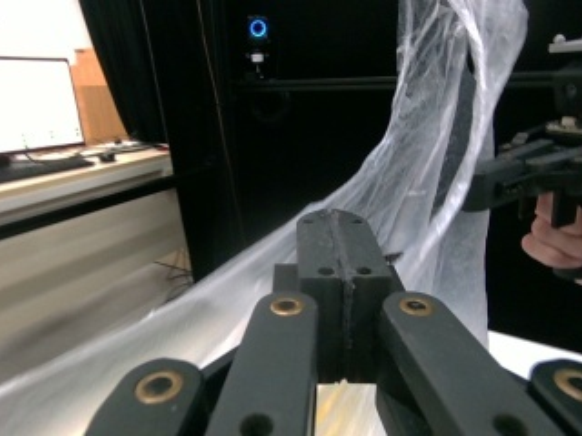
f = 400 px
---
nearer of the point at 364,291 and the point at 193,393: The point at 193,393
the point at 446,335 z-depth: 6.3 centimeters
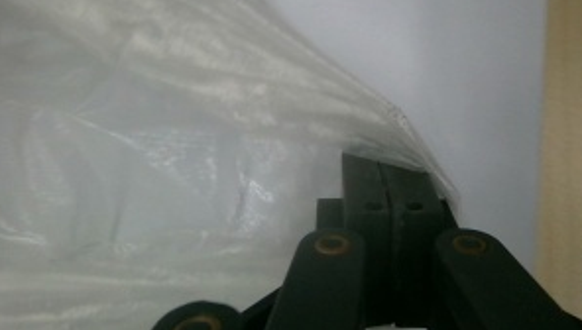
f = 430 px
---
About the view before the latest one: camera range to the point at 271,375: 5.4 centimeters
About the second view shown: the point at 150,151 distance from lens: 13.6 centimeters
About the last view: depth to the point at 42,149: 13.8 centimeters
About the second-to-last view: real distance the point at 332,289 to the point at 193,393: 3.5 centimeters
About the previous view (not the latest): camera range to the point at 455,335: 6.3 centimeters
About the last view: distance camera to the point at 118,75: 14.0 centimeters
